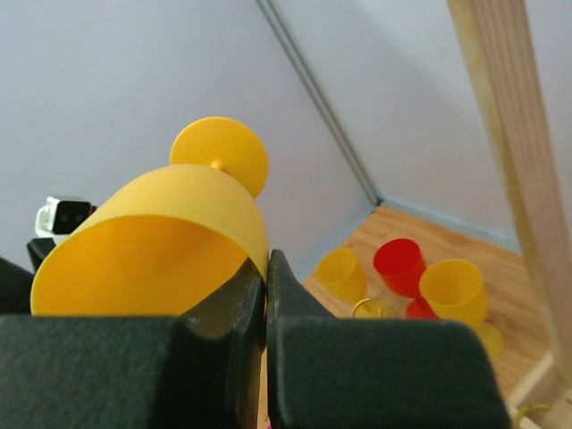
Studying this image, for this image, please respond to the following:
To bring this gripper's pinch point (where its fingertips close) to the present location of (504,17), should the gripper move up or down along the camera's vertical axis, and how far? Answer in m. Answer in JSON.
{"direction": "up", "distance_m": 0.147}

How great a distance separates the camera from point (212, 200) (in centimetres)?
12.5

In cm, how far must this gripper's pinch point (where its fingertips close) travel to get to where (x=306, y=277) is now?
83.3

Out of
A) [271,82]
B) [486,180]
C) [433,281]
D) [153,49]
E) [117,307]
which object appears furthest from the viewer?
[271,82]

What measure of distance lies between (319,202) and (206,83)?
426 mm

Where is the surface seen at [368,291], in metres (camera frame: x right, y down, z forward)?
(0.192, 0.179, 0.784)

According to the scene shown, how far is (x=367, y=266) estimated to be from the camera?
0.84 meters

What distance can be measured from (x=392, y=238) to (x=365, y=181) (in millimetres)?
202

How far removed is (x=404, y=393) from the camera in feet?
0.10

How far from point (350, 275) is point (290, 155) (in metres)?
0.38

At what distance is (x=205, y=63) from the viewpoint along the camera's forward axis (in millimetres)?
742

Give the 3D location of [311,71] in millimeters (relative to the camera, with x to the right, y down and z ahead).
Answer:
(68, -340, 835)

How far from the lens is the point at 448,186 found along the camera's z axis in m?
0.73

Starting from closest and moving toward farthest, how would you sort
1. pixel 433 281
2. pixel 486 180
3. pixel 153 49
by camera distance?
1. pixel 433 281
2. pixel 486 180
3. pixel 153 49

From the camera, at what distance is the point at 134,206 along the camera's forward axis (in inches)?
4.35

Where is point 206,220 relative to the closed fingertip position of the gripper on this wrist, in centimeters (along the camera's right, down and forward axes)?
(-1.8, -1.7, -3.9)

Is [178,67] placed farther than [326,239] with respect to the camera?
No

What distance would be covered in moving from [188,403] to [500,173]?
325 millimetres

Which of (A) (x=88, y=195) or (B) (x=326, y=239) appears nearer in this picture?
(A) (x=88, y=195)

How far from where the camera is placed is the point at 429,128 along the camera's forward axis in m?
0.66

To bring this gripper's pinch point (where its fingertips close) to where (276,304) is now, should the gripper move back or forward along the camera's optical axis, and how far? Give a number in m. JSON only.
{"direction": "back", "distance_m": 0.062}

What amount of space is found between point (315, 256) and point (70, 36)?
76.2 cm

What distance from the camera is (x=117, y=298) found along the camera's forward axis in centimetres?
14.9

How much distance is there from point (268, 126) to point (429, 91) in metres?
0.38

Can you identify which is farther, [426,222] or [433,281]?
[426,222]

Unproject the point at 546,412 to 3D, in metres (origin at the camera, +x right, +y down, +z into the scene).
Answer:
(0.351, 0.267, 0.460)

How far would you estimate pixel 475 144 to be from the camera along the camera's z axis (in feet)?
1.95
